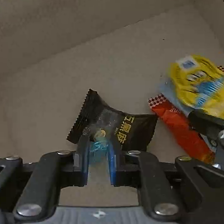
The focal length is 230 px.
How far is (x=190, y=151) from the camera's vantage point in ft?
0.680

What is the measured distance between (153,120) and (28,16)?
14.3 cm

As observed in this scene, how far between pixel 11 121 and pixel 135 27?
0.173m

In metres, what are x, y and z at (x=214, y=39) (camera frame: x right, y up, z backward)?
(0.125, 0.084, -0.252)

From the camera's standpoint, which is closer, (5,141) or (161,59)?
(5,141)

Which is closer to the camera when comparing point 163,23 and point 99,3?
point 99,3

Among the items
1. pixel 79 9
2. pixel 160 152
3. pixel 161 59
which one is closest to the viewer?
pixel 79 9

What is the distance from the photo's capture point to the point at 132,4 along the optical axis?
221 mm

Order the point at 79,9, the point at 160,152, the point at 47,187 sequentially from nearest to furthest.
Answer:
the point at 47,187 → the point at 79,9 → the point at 160,152

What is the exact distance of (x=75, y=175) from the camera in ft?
0.321

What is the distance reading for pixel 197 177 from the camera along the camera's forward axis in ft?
0.263

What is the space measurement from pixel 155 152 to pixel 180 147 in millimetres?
27

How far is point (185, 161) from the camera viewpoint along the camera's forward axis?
0.317 feet

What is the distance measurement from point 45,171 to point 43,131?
0.150 m

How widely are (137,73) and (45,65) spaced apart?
9.9 centimetres

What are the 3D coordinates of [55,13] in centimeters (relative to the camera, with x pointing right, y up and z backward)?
(-5.0, 8.7, -18.9)

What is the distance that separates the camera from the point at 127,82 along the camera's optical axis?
0.241 m

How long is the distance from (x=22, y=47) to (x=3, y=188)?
172 millimetres

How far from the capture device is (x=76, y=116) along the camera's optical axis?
232mm

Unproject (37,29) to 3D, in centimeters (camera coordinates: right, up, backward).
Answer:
(-6.8, 7.5, -19.5)

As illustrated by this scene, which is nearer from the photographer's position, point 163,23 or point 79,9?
point 79,9

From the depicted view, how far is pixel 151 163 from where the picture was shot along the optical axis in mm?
97

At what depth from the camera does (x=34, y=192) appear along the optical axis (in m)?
0.070
